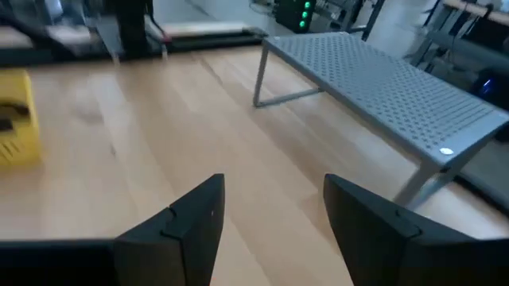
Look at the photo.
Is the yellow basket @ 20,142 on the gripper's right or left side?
From what I can see, left.
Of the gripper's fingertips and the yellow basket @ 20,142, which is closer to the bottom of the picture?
The gripper's fingertips are nearer the bottom of the picture than the yellow basket @ 20,142.
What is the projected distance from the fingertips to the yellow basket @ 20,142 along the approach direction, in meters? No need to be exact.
Looks like 0.19 m.
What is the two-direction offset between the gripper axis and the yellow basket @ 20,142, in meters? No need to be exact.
It's 0.29 m left and 0.05 m down.
